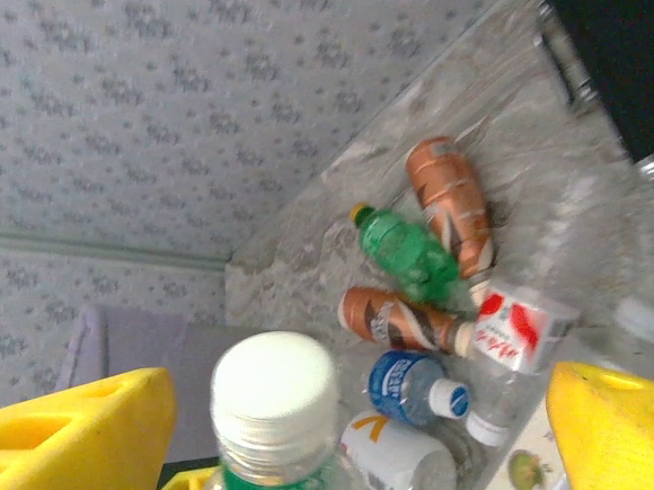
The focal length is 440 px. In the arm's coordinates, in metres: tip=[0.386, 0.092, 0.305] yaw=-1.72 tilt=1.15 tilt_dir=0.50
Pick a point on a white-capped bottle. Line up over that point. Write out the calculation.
White-capped bottle: pixel (273, 404)
Where the gripper would land: right of the image
Gap right in the image ~ -0.046 m
Gap up in the image ~ -0.004 m
Image right, in the arm's axes = (cos(yaw), sin(yaw)) = (cos(-1.72), sin(-1.72)) = (-0.149, -0.989)
Image up, in the arm's axes = (-sin(yaw), cos(yaw)) = (0.989, -0.149)
Move = gap right * image right + gap up * image up = -0.046 * (-0.149, -0.989) + (-0.004) * (0.989, -0.149) = (0.003, 0.046) m
New position = tip + move = (0.386, 0.092) + (0.003, 0.046) = (0.389, 0.138) m
Length of the move = sqrt(0.003**2 + 0.046**2) = 0.046 m
Already lined up (within 0.02 m)? 0.046 >= 0.02, so no
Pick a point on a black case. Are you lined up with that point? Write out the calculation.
Black case: pixel (637, 17)
Where the gripper would land: right of the image
Gap right in the image ~ 0.016 m (measured in the arm's xy plane; from this camera angle, the point appears left of the landing spot)
Gap up in the image ~ 0.219 m
Image right, in the arm's axes = (cos(yaw), sin(yaw)) = (cos(-1.72), sin(-1.72)) = (-0.149, -0.989)
Image up, in the arm's axes = (-sin(yaw), cos(yaw)) = (0.989, -0.149)
Move = gap right * image right + gap up * image up = 0.016 * (-0.149, -0.989) + 0.219 * (0.989, -0.149) = (0.214, -0.048) m
New position = tip + move = (0.386, 0.092) + (0.214, -0.048) = (0.600, 0.044) m
Length of the move = sqrt(0.214**2 + (-0.048)**2) = 0.219 m
Lined up (within 0.02 m)? 0.219 >= 0.02, so no
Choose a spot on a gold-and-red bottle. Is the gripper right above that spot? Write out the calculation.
Gold-and-red bottle: pixel (443, 179)
Where the gripper would land: right of the image
Gap right in the image ~ -0.168 m
Gap up in the image ~ 0.181 m
Image right, in the arm's axes = (cos(yaw), sin(yaw)) = (cos(-1.72), sin(-1.72)) = (-0.149, -0.989)
Image up, in the arm's axes = (-sin(yaw), cos(yaw)) = (0.989, -0.149)
Move = gap right * image right + gap up * image up = -0.168 * (-0.149, -0.989) + 0.181 * (0.989, -0.149) = (0.204, 0.139) m
New position = tip + move = (0.386, 0.092) + (0.204, 0.139) = (0.590, 0.231) m
Length of the move = sqrt(0.204**2 + 0.139**2) = 0.247 m
Lined up (within 0.02 m)? 0.247 >= 0.02, so no
